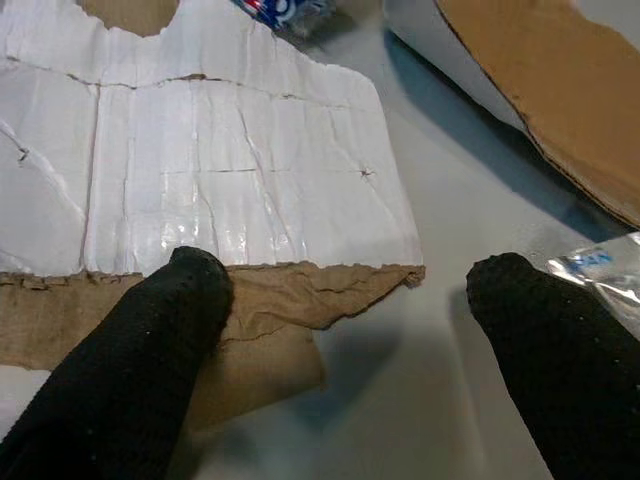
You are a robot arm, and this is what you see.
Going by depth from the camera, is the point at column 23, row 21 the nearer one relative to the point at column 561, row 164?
yes

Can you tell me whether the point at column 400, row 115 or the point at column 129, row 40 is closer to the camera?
the point at column 129, row 40

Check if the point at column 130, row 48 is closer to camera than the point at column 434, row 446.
no

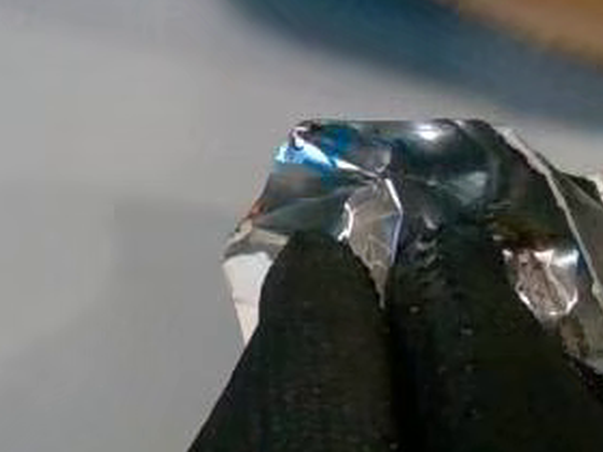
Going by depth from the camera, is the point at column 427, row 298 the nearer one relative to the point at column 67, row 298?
yes

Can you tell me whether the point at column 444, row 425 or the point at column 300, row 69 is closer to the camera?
the point at column 444, row 425

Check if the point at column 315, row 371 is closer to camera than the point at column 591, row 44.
yes

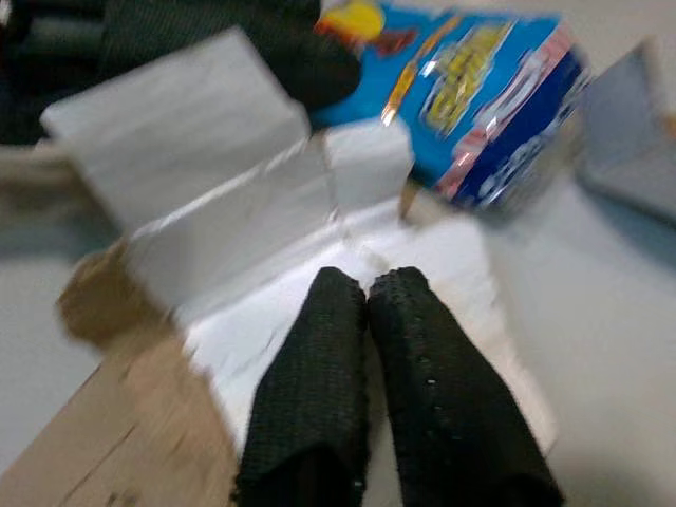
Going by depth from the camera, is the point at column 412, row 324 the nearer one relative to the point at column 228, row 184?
yes

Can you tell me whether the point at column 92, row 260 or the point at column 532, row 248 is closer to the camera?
the point at column 92, row 260

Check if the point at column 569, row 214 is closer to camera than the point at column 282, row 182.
no

